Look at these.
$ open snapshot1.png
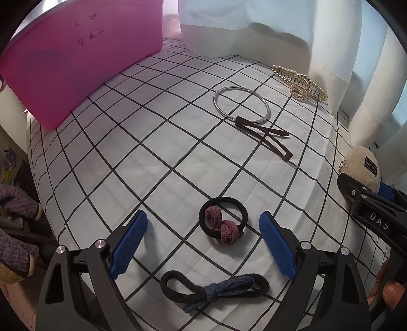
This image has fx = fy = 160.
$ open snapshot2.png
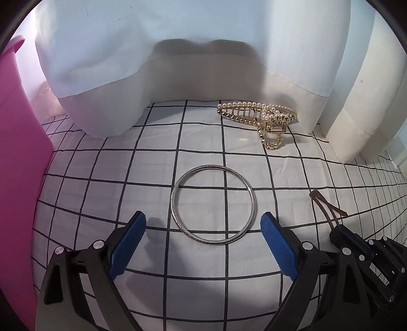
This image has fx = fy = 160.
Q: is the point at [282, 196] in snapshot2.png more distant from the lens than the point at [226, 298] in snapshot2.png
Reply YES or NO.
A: YES.
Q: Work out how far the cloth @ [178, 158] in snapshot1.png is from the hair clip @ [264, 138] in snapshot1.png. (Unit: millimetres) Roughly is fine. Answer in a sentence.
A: The vector from the cloth @ [178, 158] in snapshot1.png to the hair clip @ [264, 138] in snapshot1.png has a length of 91 mm.
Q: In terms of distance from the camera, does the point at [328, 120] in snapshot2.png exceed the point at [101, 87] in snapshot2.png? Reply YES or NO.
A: YES.
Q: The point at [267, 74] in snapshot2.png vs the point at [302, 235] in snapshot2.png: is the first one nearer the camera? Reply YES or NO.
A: NO.
